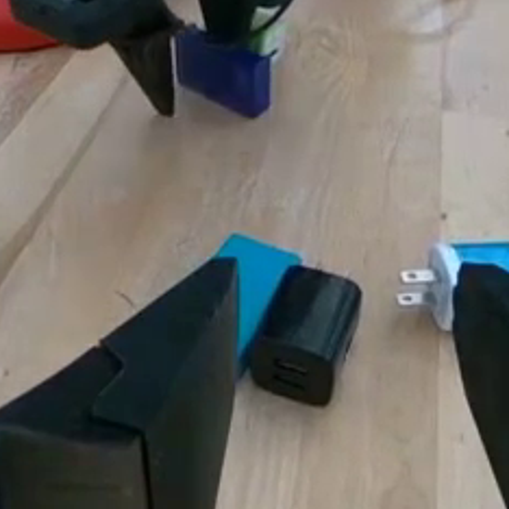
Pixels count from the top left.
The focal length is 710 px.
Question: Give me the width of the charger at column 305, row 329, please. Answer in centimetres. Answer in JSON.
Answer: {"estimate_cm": 3.3}

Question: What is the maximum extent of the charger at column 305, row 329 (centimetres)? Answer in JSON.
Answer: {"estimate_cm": 4.7}

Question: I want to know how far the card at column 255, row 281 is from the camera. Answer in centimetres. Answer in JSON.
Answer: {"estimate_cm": 28.5}

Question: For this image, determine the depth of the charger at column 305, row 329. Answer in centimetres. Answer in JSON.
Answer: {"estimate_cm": 25.2}

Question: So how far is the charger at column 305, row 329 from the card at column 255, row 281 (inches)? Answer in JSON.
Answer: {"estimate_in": 1.6}

